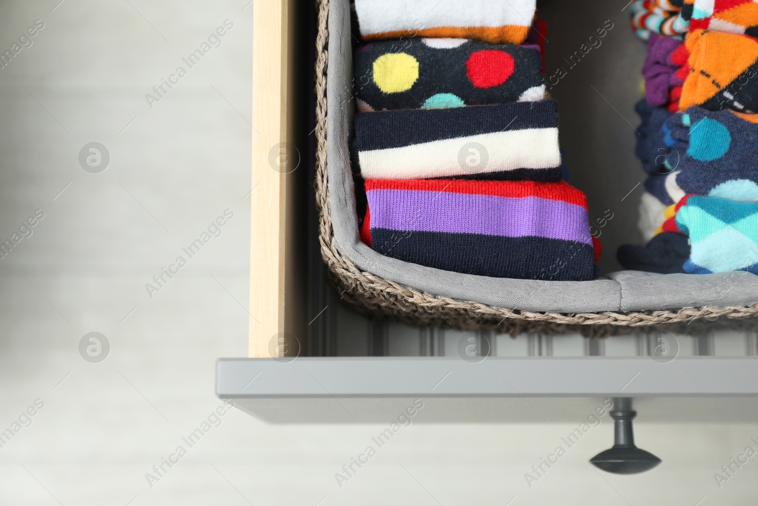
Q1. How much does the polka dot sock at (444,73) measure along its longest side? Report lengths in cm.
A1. roughly 8.2 cm

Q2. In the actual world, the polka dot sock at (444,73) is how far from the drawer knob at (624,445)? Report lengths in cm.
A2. roughly 18.3 cm

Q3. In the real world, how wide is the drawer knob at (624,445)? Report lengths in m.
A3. roughly 0.030 m

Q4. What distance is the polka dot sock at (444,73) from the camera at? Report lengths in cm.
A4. roughly 31.6 cm

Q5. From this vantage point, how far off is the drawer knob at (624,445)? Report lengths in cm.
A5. roughly 31.8 cm

